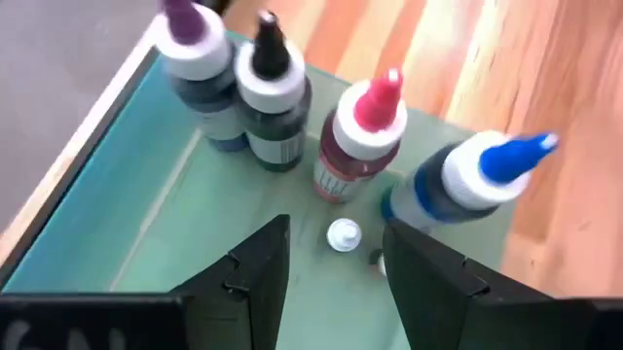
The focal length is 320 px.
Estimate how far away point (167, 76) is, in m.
0.14
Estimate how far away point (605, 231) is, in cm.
21.4
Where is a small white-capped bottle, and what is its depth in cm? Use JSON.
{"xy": [343, 234], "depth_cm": 16.2}
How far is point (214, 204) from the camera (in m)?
0.20
